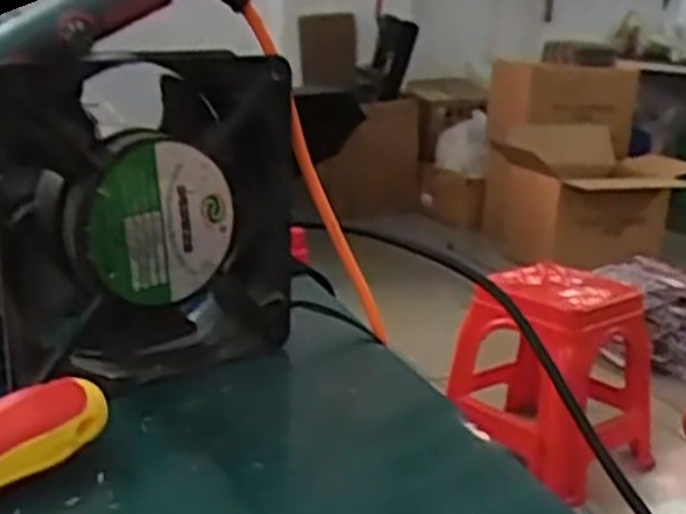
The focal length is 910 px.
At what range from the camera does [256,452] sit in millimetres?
295

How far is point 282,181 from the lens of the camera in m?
0.37

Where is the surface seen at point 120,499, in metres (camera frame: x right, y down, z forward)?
(-0.065, 0.071, 0.265)

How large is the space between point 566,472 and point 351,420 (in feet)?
4.41

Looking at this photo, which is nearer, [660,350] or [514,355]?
[514,355]

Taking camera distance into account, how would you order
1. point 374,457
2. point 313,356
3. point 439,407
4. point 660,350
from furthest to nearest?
point 660,350 > point 313,356 > point 439,407 > point 374,457

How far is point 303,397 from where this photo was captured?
343 mm

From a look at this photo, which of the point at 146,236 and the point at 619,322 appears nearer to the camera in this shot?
the point at 146,236

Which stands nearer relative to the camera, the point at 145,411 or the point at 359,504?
the point at 359,504

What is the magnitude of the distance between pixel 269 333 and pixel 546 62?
2.09 metres

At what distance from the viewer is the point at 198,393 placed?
1.105 feet

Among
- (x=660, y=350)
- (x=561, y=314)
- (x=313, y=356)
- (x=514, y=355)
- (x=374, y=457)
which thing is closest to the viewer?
(x=374, y=457)

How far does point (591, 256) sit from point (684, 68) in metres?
0.75

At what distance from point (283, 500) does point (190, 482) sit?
0.095 feet

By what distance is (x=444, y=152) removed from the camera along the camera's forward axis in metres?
2.68

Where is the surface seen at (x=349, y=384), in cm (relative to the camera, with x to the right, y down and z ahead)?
(0.3, 4.9, 35.4)

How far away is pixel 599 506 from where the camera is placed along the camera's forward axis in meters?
1.62

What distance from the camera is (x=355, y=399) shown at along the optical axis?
1.116 feet

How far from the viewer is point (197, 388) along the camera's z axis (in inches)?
13.45

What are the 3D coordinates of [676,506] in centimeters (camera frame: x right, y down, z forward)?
(59.9, 45.0, 166.0)

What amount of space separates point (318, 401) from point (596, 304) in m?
1.36

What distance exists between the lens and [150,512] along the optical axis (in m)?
0.26

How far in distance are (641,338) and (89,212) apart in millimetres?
1517
